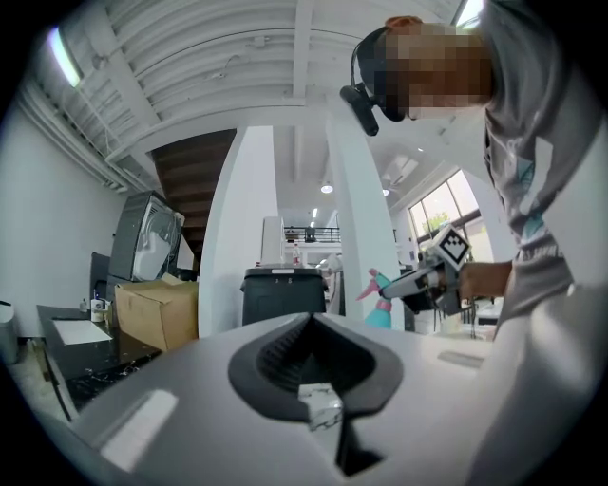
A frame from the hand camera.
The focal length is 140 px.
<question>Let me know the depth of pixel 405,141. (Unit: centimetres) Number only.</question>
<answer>378.1</answer>
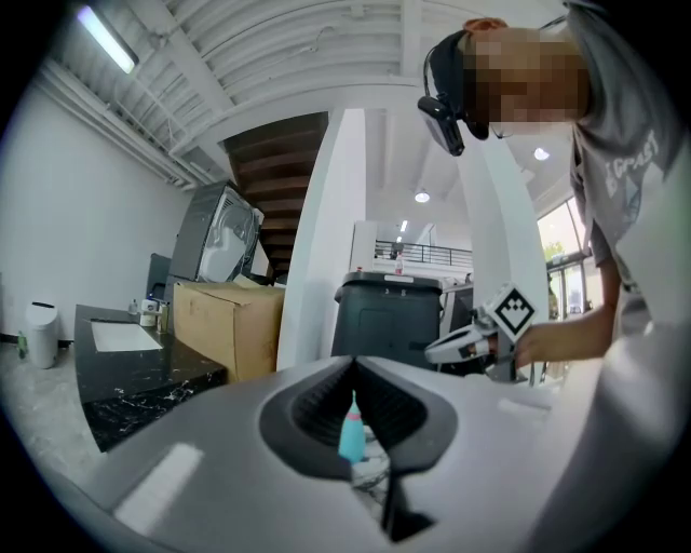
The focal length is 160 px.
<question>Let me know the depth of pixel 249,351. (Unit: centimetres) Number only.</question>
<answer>55.4</answer>
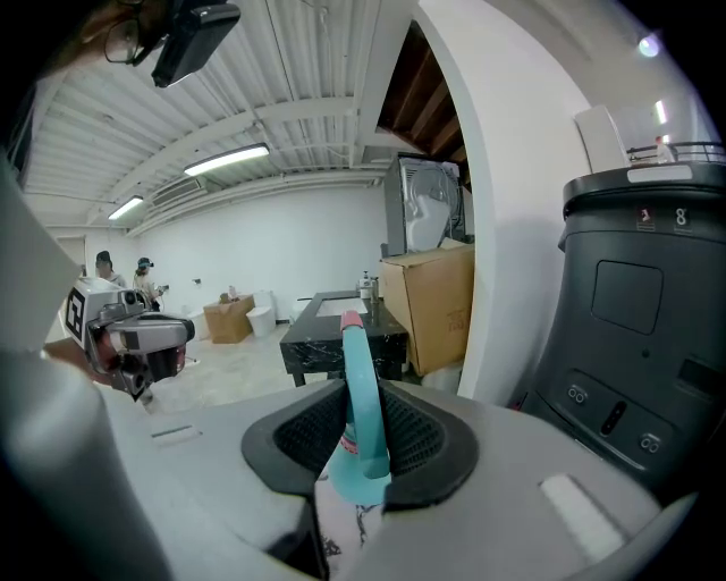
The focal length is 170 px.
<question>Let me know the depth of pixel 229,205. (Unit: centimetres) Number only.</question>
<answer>256.2</answer>
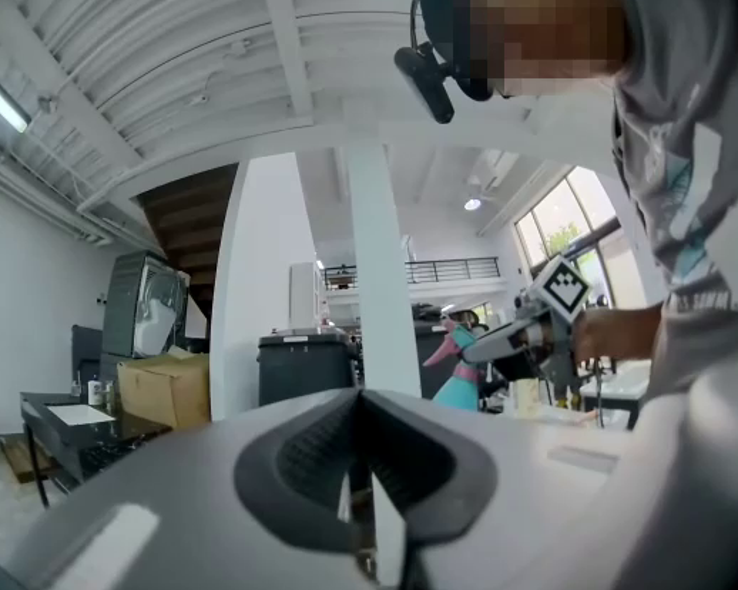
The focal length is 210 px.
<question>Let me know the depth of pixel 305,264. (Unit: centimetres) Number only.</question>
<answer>238.5</answer>
